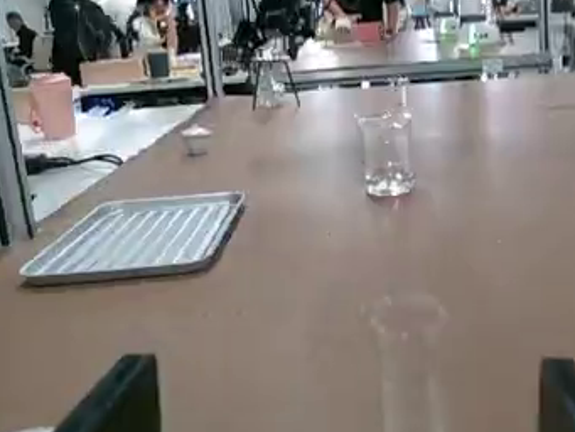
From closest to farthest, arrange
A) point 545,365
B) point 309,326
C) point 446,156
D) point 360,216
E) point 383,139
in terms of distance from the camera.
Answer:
point 545,365 < point 309,326 < point 360,216 < point 383,139 < point 446,156

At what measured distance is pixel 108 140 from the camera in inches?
59.77

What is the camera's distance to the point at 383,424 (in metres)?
0.410

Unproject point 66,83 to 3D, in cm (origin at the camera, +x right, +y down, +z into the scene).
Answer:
(-51.8, -31.7, 161.9)

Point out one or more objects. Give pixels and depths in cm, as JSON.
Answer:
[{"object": "racked test tube", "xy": [408, 414], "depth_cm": 41.5}]

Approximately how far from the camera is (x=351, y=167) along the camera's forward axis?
1.021 metres

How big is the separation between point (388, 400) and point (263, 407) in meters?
0.082

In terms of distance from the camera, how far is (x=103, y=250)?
772 mm

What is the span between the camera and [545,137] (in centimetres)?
106.7

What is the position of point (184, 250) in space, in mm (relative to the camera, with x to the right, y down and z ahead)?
(-108, 36, 737)

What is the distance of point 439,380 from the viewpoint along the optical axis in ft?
1.461

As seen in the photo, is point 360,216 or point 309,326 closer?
point 309,326

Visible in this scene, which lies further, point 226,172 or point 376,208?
point 226,172

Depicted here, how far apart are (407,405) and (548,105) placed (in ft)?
3.651

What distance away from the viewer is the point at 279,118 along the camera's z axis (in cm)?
152.4

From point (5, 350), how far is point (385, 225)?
1.288ft

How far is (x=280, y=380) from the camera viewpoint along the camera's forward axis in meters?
0.476

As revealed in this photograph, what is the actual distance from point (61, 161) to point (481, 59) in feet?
6.017
